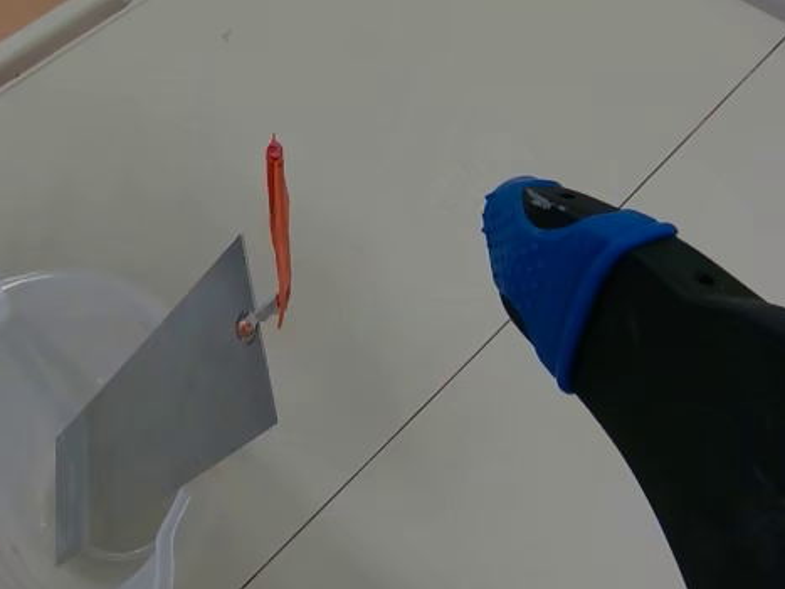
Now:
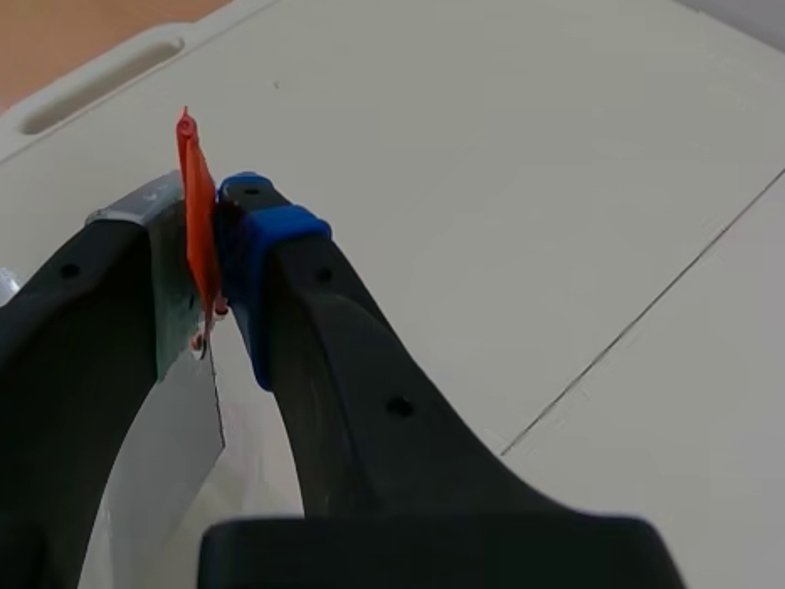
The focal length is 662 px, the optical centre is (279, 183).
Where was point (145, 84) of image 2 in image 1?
[96, 39]
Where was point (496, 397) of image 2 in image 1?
[439, 333]
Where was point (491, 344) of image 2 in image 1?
[435, 283]
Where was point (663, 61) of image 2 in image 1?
[607, 0]
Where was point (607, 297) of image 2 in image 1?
hidden
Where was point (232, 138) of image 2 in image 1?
[188, 90]
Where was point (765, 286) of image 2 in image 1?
[693, 219]
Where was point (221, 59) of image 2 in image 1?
[171, 11]
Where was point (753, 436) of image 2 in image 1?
hidden
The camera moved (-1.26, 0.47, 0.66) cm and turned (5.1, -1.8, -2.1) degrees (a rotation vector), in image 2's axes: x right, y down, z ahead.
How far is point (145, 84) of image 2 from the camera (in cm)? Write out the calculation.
Same point in image 1: (96, 39)
Lens distortion: small
Corrected for the turn = (96, 39) rotated by (-5.1, 1.8, 2.1) degrees = (125, 95)
Disparity in x = 125 - 145 = -20 px
Pixels from centre = 125 - 279 = -154 px
Depth = (focal length * move right - pixels from centre * move ahead) / disparity = (662 * (-1.26) - (-154) * 0.66) / (-20) = (-834.12 - (-101.64)) / (-20) = -732.48 / (-20) = 36.6 cm
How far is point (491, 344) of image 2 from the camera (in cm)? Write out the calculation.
Same point in image 1: (435, 283)
Lens distortion: small
Corrected for the turn = (435, 283) rotated by (-5.1, 1.8, 2.1) degrees = (455, 352)
Disparity in x = 455 - 491 = -36 px
Pixels from centre = 455 - 279 = 176 px
Depth = (focal length * move right - pixels from centre * move ahead) / disparity = (662 * (-1.26) - 176 * 0.66) / (-36) = (-834.12 - 116.16) / (-36) = -950.28 / (-36) = 26.4 cm
